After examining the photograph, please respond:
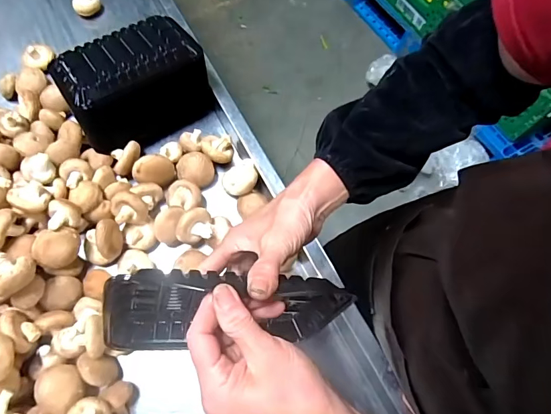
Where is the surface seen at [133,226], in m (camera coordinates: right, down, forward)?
(-0.194, 0.025, 0.524)

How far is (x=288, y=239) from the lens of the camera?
0.318 metres

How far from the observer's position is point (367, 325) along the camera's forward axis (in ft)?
1.649

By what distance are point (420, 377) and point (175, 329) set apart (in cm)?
23.3

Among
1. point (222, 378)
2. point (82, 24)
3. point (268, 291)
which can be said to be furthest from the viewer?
point (82, 24)

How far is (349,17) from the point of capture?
165.5 cm

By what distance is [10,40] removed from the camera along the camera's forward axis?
2.092ft

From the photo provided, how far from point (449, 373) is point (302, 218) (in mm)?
194

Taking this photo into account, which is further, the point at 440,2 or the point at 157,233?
the point at 440,2

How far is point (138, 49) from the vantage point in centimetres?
50.4

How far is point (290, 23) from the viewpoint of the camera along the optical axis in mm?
1619

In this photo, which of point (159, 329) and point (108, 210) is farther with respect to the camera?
point (108, 210)

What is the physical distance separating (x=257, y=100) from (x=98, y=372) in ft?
3.991

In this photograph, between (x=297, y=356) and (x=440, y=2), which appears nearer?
(x=297, y=356)

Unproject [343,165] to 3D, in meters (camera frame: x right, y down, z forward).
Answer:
(0.059, -0.038, 0.355)

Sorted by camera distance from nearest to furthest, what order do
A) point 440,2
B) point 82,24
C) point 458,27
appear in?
point 458,27 → point 82,24 → point 440,2

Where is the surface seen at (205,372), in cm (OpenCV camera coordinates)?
(-4.7, 10.5, 26.0)

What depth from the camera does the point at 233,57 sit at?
153.0 cm

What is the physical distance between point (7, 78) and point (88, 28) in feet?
0.572

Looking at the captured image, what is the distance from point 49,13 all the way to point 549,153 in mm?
781

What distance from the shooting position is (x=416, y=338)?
16.03 inches

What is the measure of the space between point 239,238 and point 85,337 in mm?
248

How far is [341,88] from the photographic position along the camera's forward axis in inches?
61.46
